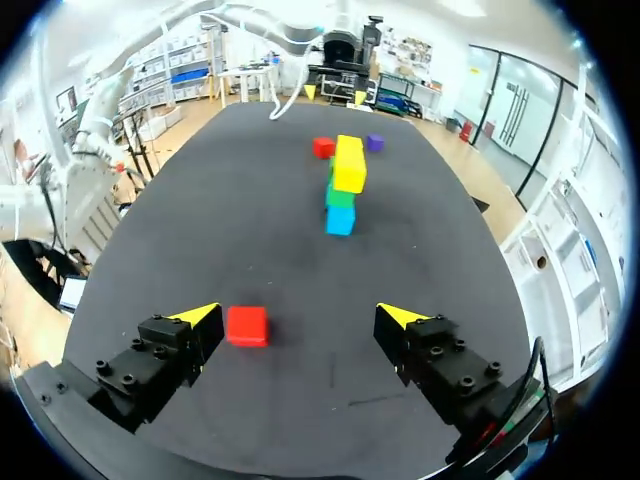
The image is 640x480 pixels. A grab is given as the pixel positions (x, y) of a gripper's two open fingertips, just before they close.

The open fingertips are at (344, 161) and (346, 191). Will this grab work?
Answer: No

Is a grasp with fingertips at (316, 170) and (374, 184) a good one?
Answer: Yes

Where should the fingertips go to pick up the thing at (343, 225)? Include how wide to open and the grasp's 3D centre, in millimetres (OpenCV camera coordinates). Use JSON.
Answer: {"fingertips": [[319, 165], [370, 176]], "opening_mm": 67, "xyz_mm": [50, -79, 260]}

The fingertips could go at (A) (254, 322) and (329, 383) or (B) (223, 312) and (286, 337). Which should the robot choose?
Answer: B

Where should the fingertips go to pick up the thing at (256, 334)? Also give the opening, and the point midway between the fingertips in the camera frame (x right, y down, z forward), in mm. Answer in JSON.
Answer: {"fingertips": [[222, 329], [280, 331]], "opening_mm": 54, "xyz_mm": [-50, 90, 174]}

